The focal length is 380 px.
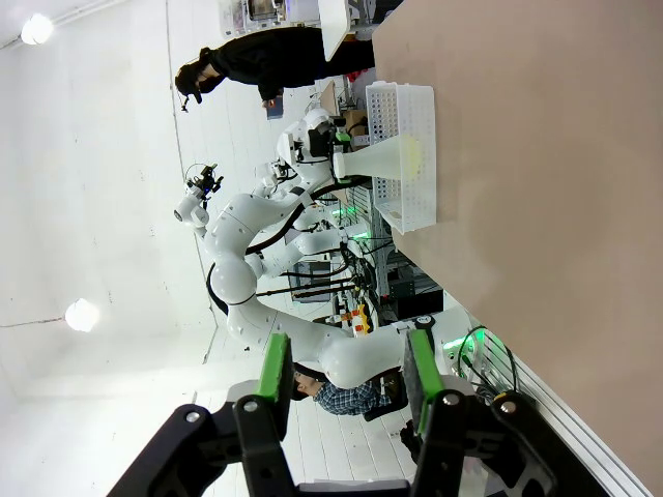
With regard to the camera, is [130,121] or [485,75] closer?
[485,75]

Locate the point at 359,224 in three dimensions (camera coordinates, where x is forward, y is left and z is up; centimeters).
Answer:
(206.3, -15.0, 16.4)

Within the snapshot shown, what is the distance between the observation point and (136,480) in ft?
0.234

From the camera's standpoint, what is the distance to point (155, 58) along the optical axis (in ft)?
11.820

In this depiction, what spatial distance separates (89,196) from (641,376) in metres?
5.188

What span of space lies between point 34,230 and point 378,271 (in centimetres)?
485.2

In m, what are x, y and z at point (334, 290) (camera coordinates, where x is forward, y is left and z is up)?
(2.758, -0.010, -0.269)

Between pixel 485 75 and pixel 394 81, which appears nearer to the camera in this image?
pixel 485 75

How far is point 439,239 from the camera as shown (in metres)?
0.723

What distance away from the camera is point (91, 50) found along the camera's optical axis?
338.8cm

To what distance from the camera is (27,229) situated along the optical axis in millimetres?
4000

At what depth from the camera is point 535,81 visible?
351 mm

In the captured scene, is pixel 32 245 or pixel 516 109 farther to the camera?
pixel 32 245

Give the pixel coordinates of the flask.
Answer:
(378, 157)

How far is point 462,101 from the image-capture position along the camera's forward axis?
528 mm

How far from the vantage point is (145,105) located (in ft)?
12.459

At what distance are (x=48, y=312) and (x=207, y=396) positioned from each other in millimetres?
3027

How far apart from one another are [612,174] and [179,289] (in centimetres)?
507.2
